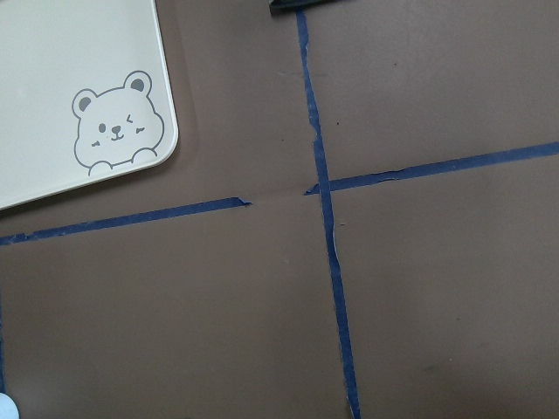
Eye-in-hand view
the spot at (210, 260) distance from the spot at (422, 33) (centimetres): 29.3
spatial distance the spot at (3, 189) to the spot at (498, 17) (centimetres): 54.9
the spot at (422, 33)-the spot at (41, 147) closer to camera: spot at (422, 33)
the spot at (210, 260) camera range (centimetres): 40.5
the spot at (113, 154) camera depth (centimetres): 43.7
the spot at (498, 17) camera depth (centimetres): 35.2
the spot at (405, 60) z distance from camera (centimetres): 36.9
